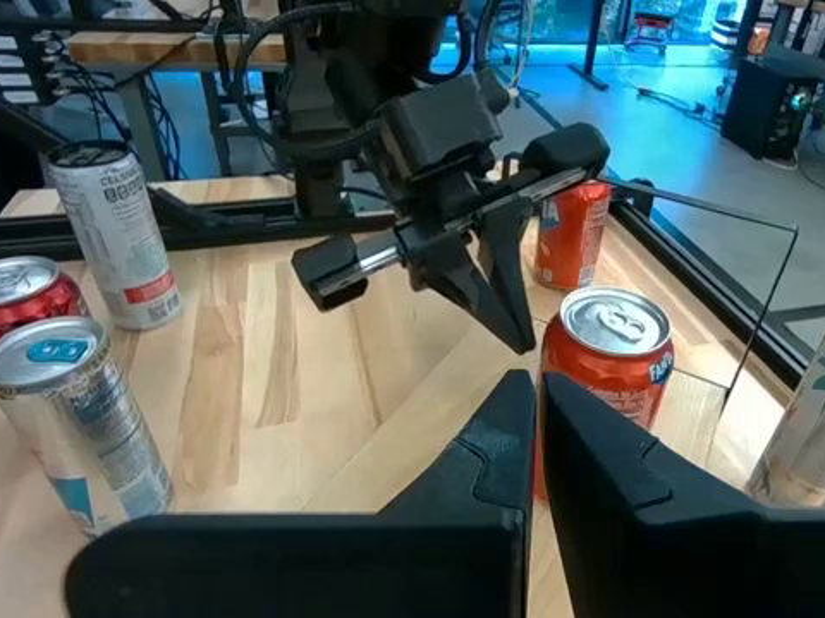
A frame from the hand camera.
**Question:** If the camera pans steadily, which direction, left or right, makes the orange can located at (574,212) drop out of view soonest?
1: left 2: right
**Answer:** 1: left

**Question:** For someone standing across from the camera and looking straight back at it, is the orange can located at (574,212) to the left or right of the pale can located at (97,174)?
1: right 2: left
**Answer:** 2: left

